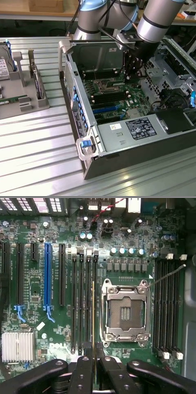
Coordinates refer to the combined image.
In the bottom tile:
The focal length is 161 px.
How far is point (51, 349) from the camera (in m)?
0.243
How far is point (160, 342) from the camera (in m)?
0.243
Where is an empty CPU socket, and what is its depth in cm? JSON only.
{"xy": [125, 312], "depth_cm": 24.4}
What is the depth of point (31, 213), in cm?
23.2
